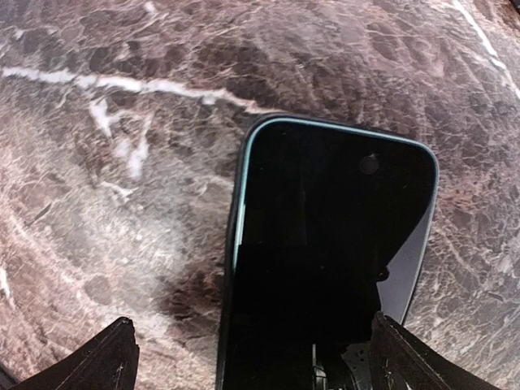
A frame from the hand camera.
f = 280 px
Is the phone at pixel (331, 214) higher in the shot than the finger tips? Yes.
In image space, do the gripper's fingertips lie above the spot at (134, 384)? Yes.
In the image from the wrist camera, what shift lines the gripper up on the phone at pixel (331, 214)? 1.0 inches to the right and 1.6 inches up, then it's aligned.
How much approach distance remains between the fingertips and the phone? Estimated 0.7 inches.
